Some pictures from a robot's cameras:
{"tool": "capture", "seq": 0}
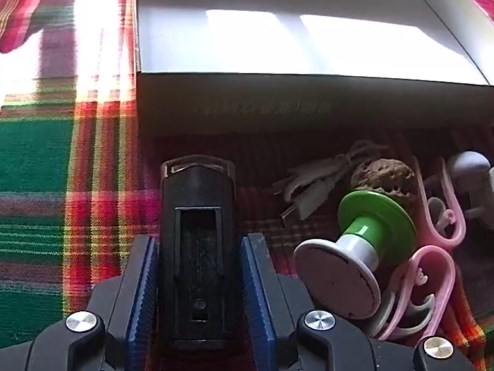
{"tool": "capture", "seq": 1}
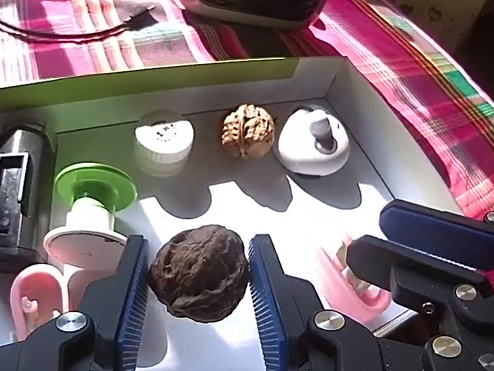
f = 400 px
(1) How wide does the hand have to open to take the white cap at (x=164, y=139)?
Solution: about 0.026 meters
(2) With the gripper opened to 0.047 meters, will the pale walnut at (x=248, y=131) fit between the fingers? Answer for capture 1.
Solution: yes
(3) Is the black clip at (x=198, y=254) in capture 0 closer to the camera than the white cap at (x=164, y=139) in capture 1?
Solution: yes
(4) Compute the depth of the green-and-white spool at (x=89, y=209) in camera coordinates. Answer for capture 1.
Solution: about 0.139 meters
